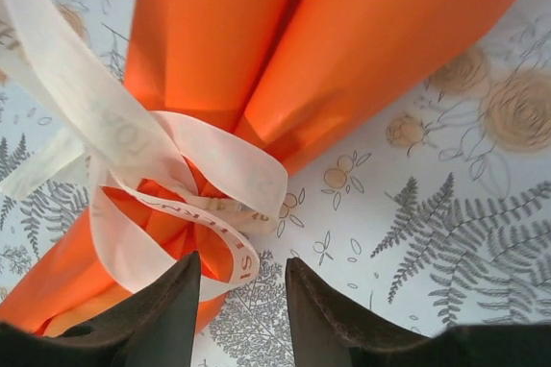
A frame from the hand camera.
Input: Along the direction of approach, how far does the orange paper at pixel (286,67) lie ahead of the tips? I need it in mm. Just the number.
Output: 56
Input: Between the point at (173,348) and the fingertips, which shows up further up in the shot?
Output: the fingertips
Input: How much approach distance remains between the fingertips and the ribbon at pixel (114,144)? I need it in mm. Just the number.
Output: 37
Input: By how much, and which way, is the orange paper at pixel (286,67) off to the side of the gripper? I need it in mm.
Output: 17 to the right
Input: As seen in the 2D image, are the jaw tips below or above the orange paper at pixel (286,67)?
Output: below
